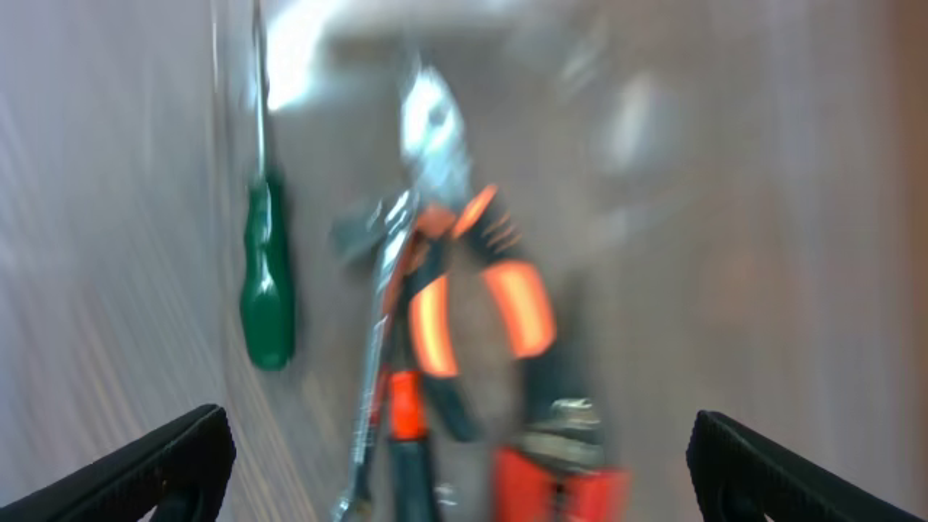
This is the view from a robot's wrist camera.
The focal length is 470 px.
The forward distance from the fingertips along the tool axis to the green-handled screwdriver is 8.2 cm.
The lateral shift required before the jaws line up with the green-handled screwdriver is 7.2 cm to the left.
